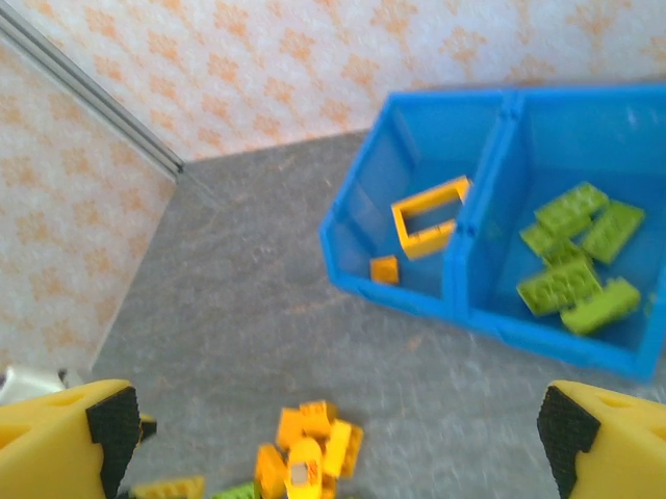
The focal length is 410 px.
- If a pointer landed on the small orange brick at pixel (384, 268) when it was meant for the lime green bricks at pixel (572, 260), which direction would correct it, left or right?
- right
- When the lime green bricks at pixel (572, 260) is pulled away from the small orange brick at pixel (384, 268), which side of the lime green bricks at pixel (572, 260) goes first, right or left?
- right
